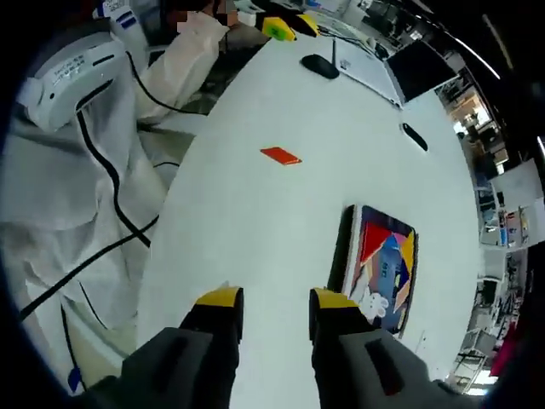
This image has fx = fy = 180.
> Estimate the distance from the camera to the point at (324, 231). Round it.
From where the picture was taken, the point at (324, 231) is about 25 cm away.
> Estimate the distance from the camera to the point at (360, 280). Round it.
From where the picture was taken, the point at (360, 280) is about 22 cm away.
> Estimate the distance from the camera to the point at (308, 234). Round it.
From where the picture was taken, the point at (308, 234) is about 24 cm away.
> Estimate the distance from the camera to the point at (404, 115). Round it.
From where the picture was taken, the point at (404, 115) is about 41 cm away.
> Estimate the distance from the camera to the point at (265, 93). Round it.
From where the picture was taken, the point at (265, 93) is about 29 cm away.
> Estimate the distance from the camera to the point at (271, 76). Round it.
From where the picture was taken, the point at (271, 76) is about 31 cm away.
> How far back from the lens is the point at (300, 223)? Round it.
The distance between the lens and the point at (300, 223) is 24 cm.
